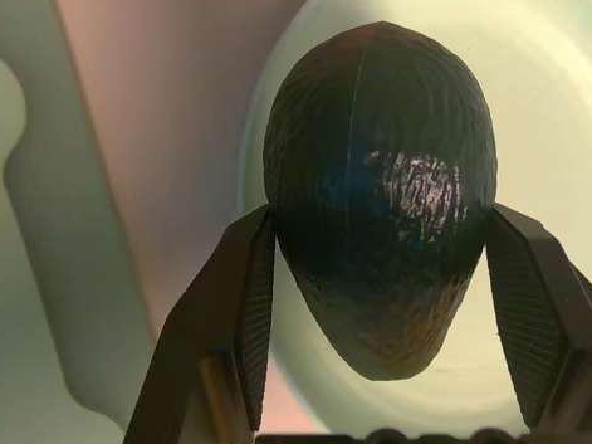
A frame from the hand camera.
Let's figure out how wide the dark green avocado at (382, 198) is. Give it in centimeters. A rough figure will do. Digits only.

5

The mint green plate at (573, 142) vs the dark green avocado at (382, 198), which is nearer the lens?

dark green avocado

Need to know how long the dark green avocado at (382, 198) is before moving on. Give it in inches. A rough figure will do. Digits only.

3

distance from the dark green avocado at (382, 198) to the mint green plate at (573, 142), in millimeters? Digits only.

150

